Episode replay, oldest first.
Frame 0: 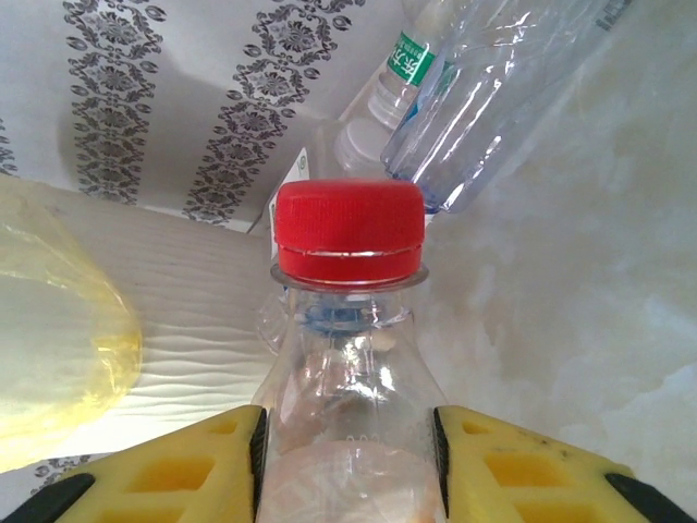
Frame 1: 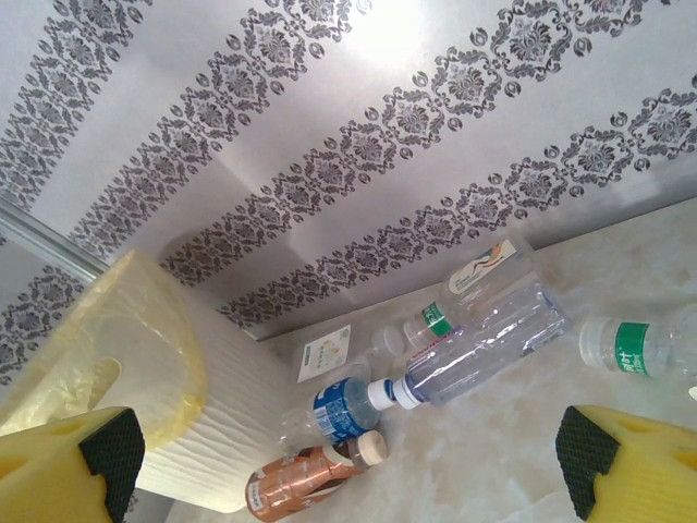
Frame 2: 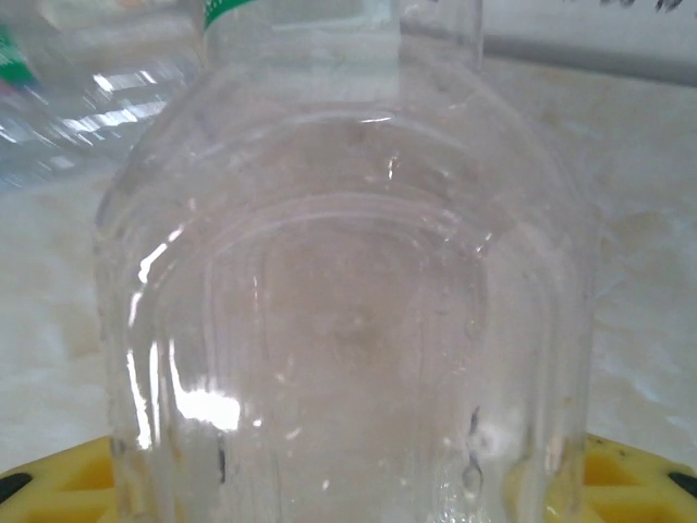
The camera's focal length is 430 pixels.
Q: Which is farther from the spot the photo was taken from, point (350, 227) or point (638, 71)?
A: point (638, 71)
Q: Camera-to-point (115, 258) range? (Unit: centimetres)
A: 25.6cm
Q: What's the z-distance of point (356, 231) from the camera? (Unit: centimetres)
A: 26.3cm
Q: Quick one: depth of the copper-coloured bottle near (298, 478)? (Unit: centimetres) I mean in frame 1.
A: 44.9cm
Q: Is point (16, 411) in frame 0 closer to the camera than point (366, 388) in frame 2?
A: nope
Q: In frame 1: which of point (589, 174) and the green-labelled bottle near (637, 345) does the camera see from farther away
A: point (589, 174)
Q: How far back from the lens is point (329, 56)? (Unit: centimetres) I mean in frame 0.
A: 37.3cm
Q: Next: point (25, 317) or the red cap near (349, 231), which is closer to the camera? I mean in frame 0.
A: the red cap near (349, 231)
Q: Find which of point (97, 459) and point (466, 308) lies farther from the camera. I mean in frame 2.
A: point (466, 308)
